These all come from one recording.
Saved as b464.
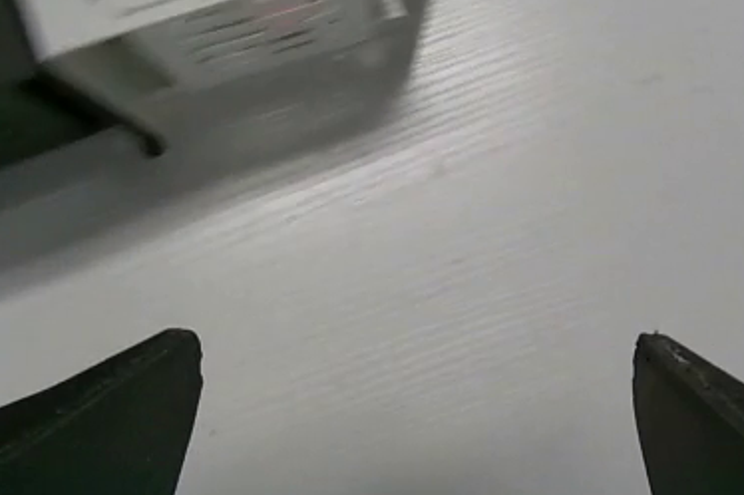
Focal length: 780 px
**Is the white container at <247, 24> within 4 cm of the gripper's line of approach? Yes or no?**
No

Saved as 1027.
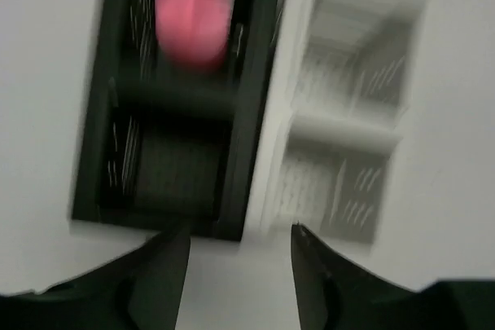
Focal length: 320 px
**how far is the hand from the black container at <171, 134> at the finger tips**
19.9 cm

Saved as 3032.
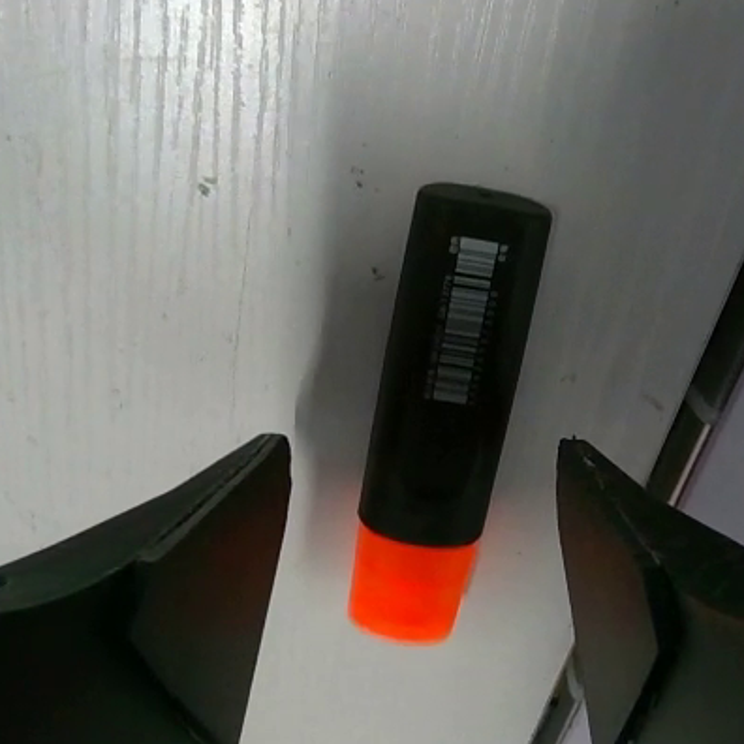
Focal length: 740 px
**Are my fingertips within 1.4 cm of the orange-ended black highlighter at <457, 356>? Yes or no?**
No

